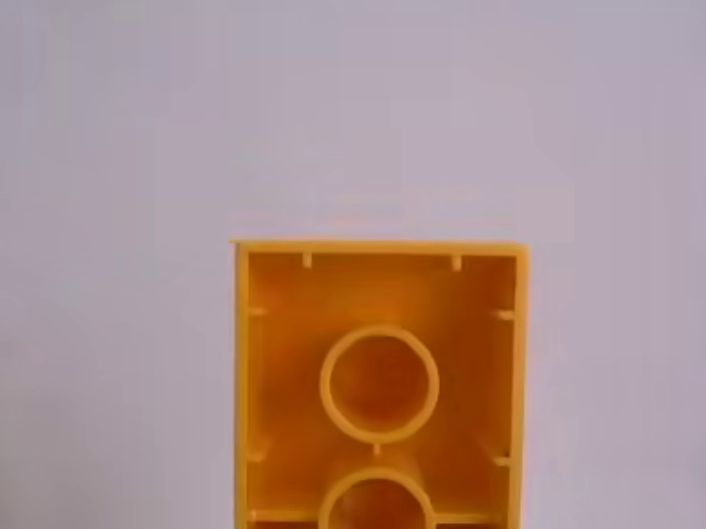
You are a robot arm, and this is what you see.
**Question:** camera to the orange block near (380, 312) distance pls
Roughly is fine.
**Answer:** Relative to the camera, the orange block near (380, 312) sits at a depth of 90 mm.

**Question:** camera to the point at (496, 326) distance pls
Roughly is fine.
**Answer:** Relative to the camera, the point at (496, 326) sits at a depth of 88 mm.

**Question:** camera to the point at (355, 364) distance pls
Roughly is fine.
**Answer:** Relative to the camera, the point at (355, 364) sits at a depth of 90 mm.

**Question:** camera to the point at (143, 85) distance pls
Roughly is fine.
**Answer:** Relative to the camera, the point at (143, 85) sits at a depth of 307 mm.

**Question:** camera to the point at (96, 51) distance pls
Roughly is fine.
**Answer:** Relative to the camera, the point at (96, 51) sits at a depth of 307 mm.

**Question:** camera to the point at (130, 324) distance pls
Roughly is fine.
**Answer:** Relative to the camera, the point at (130, 324) sits at a depth of 261 mm.

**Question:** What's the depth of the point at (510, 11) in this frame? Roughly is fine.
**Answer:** The point at (510, 11) sits 400 mm from the camera.

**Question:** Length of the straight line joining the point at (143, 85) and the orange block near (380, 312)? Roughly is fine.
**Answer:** The point at (143, 85) and the orange block near (380, 312) are 249 mm apart.

